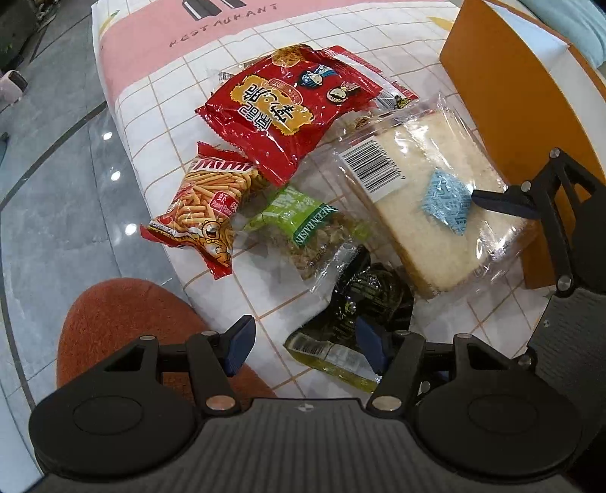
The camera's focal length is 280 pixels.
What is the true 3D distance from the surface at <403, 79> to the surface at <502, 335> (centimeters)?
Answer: About 27.4 centimeters.
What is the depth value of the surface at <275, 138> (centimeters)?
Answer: About 18.0 centimeters.
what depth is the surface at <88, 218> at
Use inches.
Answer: About 25.5 inches.
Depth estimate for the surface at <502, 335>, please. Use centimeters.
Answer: About 19.2 centimeters.
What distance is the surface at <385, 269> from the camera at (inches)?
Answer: About 7.0 inches.
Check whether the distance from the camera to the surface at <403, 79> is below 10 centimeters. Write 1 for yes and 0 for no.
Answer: 0
